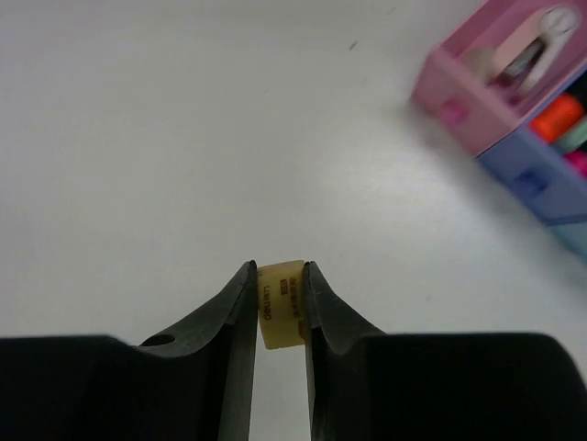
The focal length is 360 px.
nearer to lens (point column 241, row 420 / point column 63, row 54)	point column 241, row 420
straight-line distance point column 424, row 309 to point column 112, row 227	27.7 cm
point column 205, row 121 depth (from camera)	32.1 cm
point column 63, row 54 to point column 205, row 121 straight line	16.2 cm
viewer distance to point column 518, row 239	28.3 cm
